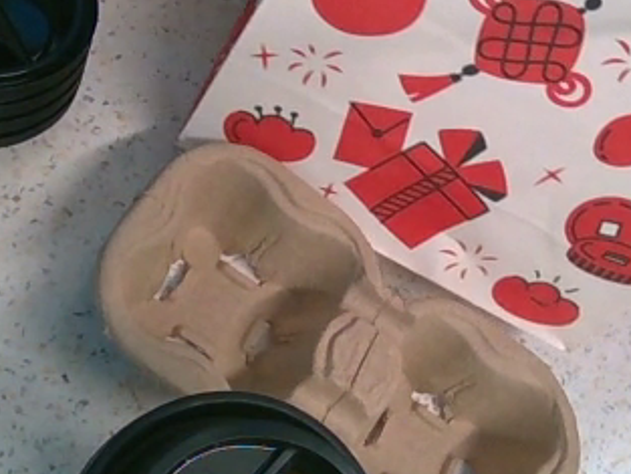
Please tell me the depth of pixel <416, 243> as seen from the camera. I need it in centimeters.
35.4 cm.
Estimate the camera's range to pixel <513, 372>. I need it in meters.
0.343 m.
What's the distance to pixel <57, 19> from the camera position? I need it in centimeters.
30.4 cm.
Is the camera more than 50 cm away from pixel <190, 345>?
No.
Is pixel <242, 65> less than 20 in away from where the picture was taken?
Yes.
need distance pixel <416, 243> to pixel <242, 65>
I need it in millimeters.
115 mm.
